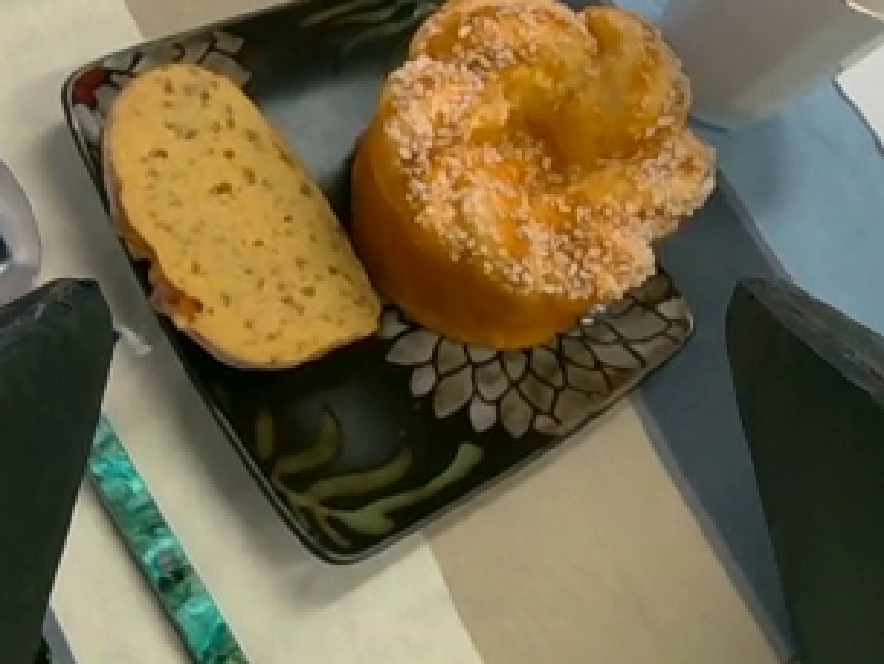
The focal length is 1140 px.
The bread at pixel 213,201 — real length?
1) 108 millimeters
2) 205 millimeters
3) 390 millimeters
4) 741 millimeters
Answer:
1
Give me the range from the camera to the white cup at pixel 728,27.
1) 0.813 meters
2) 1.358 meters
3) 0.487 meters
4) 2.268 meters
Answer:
3
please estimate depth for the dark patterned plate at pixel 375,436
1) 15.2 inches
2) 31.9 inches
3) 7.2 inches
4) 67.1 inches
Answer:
1
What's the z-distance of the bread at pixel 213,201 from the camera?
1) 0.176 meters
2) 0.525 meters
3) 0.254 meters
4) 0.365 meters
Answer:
4
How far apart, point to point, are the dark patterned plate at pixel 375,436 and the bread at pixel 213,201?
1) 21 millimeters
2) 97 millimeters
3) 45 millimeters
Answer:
2
